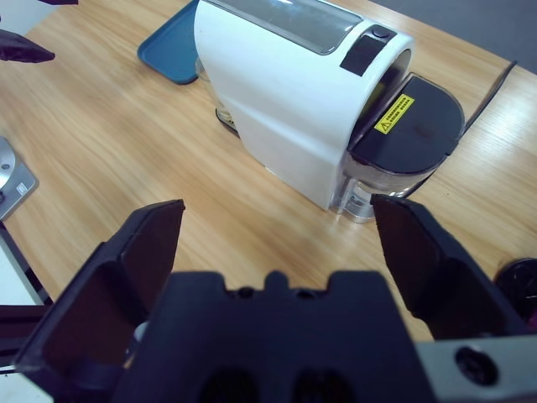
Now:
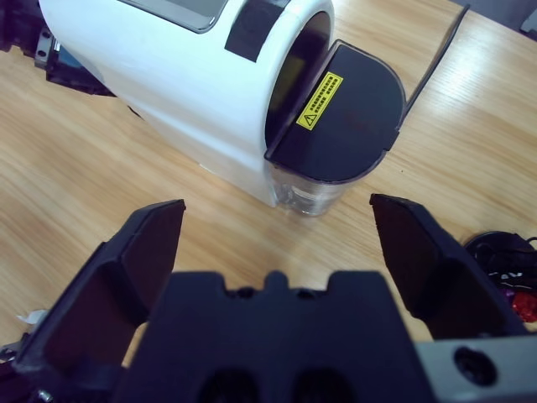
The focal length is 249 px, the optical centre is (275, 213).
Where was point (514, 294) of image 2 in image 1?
out of view
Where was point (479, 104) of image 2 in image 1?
[522, 145]
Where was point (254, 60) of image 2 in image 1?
[361, 75]
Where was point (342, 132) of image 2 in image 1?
[411, 138]
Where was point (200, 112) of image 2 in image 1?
[303, 112]
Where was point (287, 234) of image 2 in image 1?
[335, 235]
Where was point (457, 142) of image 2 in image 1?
[501, 175]
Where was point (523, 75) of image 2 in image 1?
out of view
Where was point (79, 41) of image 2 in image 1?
[219, 54]
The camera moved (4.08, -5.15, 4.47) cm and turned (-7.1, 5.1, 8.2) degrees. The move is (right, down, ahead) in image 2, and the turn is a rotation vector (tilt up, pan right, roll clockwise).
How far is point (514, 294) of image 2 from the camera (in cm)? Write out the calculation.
In image 1: out of view, so can't triangulate
Depth by eye: about 24.6 cm
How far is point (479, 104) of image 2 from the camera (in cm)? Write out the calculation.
In image 1: (522, 145)
Lens distortion: too large to triangulate
Depth by eye: about 34.4 cm
